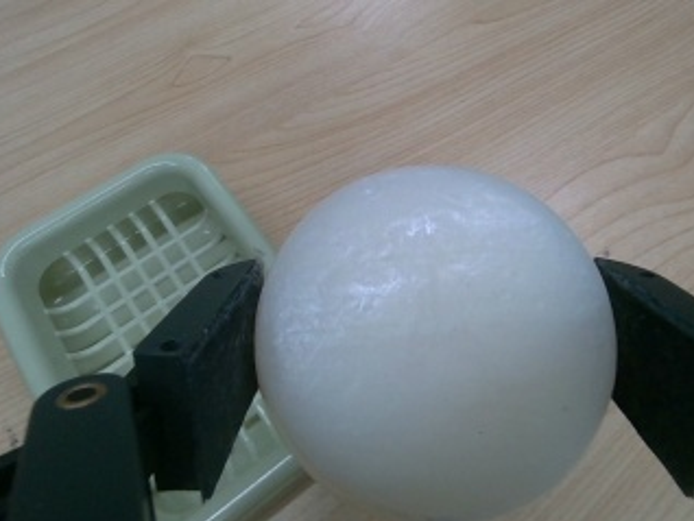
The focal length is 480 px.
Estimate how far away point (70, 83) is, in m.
0.227
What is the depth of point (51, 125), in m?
0.218
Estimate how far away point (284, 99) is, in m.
0.224
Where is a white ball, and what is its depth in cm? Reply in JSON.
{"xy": [437, 338], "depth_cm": 7.0}
